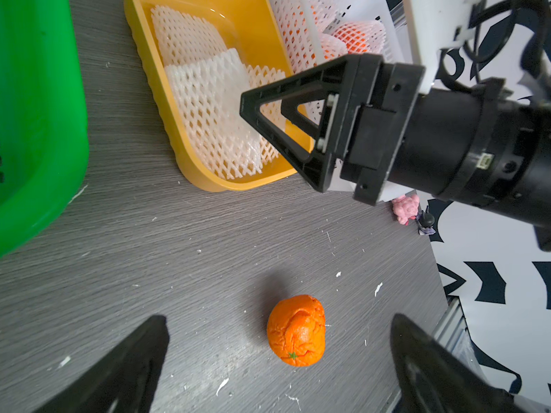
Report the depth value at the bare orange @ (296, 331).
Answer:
Approximately 9 inches
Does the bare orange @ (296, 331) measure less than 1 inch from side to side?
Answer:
No
